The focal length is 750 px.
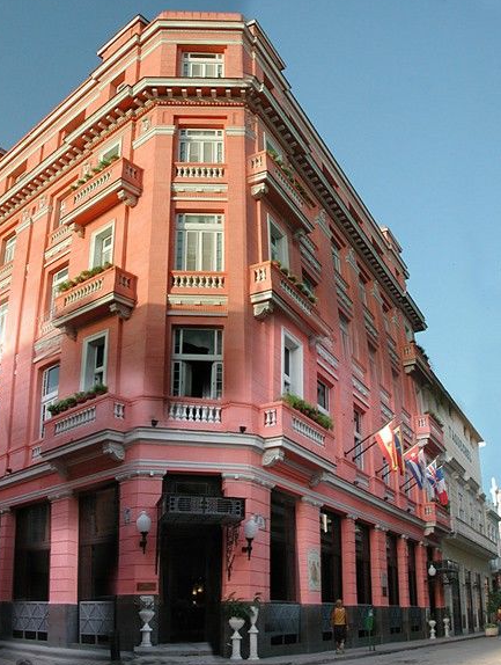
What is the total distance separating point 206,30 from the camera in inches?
1104

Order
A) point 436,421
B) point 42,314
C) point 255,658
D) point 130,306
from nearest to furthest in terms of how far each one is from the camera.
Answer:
point 255,658
point 130,306
point 42,314
point 436,421

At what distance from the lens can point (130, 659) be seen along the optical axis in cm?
1886

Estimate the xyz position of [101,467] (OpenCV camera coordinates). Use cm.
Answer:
(-446, 403, 2229)

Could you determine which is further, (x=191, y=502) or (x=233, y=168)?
(x=233, y=168)

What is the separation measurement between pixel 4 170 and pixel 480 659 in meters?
28.9

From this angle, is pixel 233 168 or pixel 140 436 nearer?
pixel 140 436

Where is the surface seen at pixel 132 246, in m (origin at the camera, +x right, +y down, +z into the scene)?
(-3.94, -2.88, 24.86)

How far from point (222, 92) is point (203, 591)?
16.8 m

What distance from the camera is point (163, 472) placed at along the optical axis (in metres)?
21.1

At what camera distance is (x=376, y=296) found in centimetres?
3993

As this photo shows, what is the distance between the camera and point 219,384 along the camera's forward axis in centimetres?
2308

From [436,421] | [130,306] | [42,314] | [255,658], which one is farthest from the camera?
[436,421]

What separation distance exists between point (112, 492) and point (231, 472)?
12.5ft

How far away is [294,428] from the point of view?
23078 mm

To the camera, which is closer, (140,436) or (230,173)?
(140,436)

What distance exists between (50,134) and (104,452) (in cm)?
1737

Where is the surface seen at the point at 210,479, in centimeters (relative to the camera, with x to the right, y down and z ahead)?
(-118, 426, 2173)

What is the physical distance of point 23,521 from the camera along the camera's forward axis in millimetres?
27015

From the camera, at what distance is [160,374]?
22320 millimetres

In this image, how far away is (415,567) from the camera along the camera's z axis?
1515 inches

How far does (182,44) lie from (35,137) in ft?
30.8

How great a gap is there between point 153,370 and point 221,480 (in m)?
3.83
